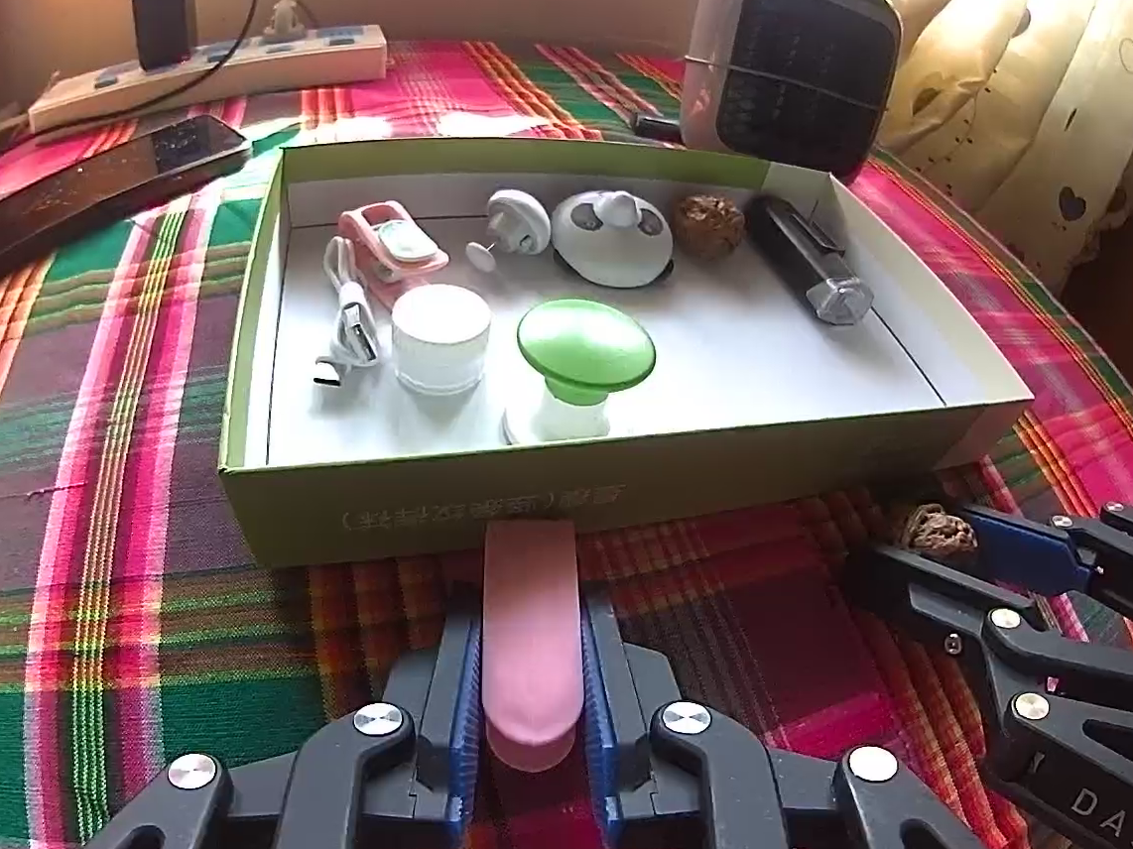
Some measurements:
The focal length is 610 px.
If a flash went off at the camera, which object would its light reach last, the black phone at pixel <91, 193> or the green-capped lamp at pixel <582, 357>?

the black phone

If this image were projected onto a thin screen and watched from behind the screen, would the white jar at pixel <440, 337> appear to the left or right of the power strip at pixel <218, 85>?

left

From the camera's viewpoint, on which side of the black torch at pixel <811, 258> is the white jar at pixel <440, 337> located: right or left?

left

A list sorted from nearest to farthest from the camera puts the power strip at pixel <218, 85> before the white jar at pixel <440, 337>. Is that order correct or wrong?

wrong

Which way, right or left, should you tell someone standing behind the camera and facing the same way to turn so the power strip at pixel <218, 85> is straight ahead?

left

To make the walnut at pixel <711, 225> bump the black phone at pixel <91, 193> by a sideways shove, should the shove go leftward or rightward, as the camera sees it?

leftward

